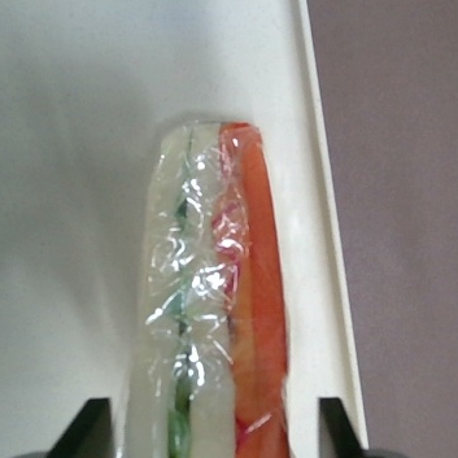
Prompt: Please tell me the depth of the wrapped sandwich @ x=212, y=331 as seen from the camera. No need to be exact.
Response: 6 inches

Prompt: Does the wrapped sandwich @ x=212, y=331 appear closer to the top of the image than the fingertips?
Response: yes

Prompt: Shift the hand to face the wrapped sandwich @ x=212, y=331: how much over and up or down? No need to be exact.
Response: left by 0 inches, then up by 1 inch

